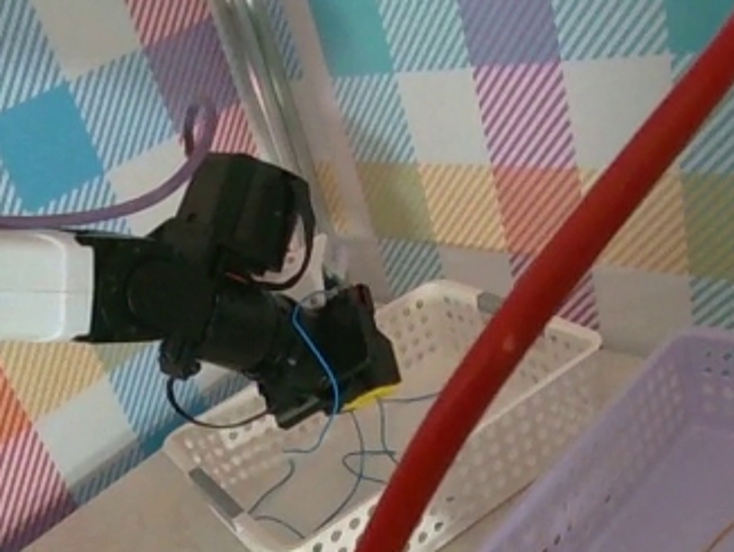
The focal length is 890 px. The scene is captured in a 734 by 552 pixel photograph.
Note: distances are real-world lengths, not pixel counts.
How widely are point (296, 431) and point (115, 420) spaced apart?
21.8 cm

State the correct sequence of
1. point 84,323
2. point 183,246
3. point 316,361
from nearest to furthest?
1. point 84,323
2. point 183,246
3. point 316,361

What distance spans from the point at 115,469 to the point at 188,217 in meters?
0.44

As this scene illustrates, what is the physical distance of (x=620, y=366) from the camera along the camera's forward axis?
2.543 feet

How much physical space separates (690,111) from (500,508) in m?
0.61

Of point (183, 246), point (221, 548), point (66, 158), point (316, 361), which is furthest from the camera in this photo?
point (66, 158)

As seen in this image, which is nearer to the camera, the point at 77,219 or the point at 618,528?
the point at 618,528

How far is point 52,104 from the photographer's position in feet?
2.60

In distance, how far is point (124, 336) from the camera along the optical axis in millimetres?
473

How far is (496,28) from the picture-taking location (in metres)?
0.74

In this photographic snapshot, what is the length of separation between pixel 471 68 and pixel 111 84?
329 millimetres

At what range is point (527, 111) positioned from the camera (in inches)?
29.74

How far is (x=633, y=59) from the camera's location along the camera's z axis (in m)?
0.67

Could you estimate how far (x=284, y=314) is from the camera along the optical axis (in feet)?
1.84

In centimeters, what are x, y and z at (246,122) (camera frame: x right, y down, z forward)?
(-12.8, -15.9, 95.0)

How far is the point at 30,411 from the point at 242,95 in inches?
15.22

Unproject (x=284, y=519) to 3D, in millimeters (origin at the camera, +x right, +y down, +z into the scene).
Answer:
(-66, 196, 694)

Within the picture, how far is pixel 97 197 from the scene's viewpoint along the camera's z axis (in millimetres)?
833

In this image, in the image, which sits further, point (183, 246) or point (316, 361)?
point (316, 361)

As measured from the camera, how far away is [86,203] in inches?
32.52

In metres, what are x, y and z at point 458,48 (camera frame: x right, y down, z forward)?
(0.075, -0.188, 0.775)

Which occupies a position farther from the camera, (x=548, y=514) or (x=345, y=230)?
(x=345, y=230)

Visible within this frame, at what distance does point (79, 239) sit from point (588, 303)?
1.635ft
